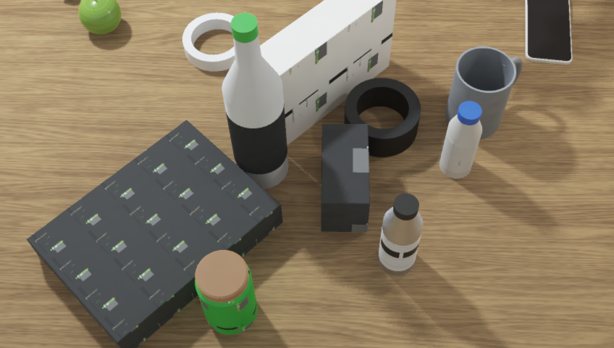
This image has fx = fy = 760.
(1) Please report the distance between the lens and the box at pixel (154, 233). [mm] Number only.
Solution: 999
(2) What's the camera's distance to pixel (228, 187)? [mm] Number only.
Solution: 1033
(3) the depth at pixel (19, 287)? [mm] Number only.
Solution: 1017
(4) Determine the distance from the box at pixel (154, 233) to the bottle at pixel (461, 141). [mm] Number only.
Solution: 424
(5) From this vantage point, how far off is the bottle at pixel (461, 141)? [mm] Number only.
Solution: 1015
(6) Depth estimate for pixel (258, 150), please. [mm] Number only.
Solution: 1006
(7) Check: pixel (430, 217) nearer than 500 millimeters to camera?
Solution: No
(8) Checking: how far is pixel (116, 345) from my camera right now? [mm] Number only.
Solution: 969
